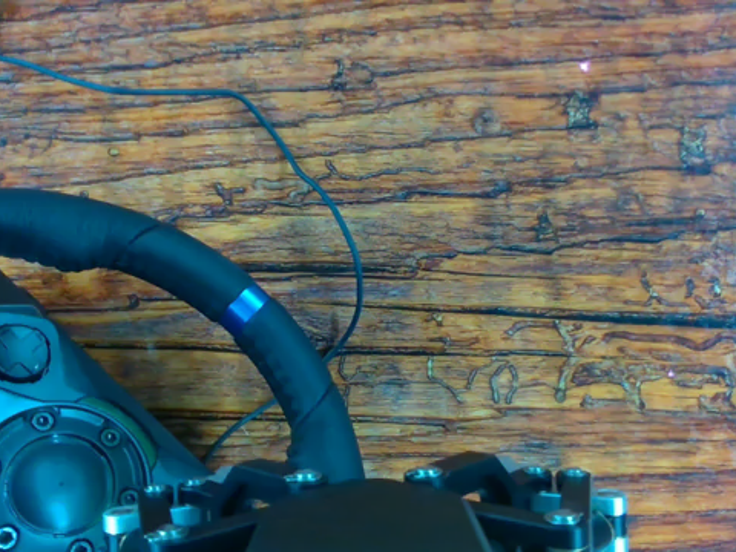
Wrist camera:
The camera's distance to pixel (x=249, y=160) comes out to 332 millimeters.
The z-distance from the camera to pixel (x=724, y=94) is 295 millimeters.
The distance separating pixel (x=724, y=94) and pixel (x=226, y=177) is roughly 225 millimeters.
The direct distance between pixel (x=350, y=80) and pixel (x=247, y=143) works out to 57 millimeters.
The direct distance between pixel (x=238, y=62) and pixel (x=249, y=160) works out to 46 millimeters.
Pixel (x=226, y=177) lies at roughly 334 millimeters from the camera.
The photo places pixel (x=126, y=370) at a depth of 336 millimeters.
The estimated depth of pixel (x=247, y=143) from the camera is 331 millimeters.
